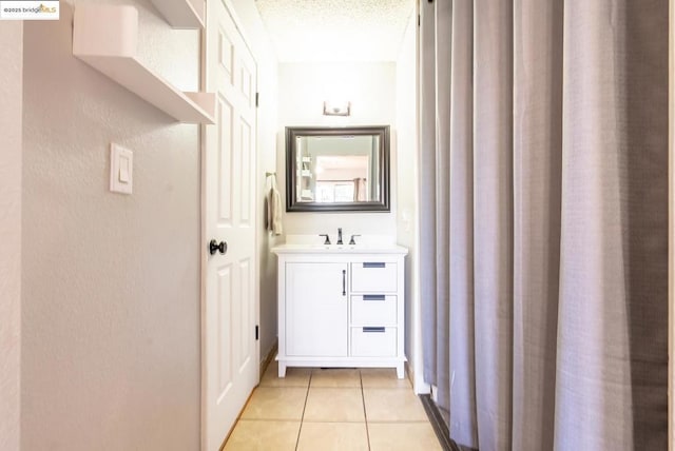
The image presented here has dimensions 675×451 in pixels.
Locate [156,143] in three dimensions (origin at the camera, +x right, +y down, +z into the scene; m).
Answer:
(-0.54, -0.24, 0.98)

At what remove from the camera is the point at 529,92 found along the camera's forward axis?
2.73 ft

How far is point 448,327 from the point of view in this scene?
142 cm

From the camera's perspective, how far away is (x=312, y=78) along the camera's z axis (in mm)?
2756

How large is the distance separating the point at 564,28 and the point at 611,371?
0.70 m

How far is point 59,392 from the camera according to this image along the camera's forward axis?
2.10 feet

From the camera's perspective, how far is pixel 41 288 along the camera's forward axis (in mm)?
602

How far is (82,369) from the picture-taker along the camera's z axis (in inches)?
27.5

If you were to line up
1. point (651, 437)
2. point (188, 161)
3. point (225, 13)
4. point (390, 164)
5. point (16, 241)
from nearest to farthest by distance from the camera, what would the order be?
point (16, 241) → point (651, 437) → point (188, 161) → point (225, 13) → point (390, 164)

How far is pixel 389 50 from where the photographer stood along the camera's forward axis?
256 cm

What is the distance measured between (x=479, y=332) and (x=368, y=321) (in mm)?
1136

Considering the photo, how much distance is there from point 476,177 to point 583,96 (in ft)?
1.49

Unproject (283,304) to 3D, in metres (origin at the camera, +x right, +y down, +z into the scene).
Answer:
(-0.36, 0.52, 2.15)

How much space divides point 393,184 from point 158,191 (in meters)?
1.98

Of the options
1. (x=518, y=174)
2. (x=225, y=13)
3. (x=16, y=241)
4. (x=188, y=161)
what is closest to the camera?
(x=16, y=241)

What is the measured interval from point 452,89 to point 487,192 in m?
0.47

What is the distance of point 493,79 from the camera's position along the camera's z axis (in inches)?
40.3

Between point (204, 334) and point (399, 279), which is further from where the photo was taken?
point (399, 279)

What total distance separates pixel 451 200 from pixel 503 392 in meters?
0.67

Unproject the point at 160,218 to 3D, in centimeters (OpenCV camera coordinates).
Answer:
(-55, -2, 101)

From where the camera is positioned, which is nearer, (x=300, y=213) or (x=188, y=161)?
(x=188, y=161)

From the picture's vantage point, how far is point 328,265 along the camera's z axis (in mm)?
2150
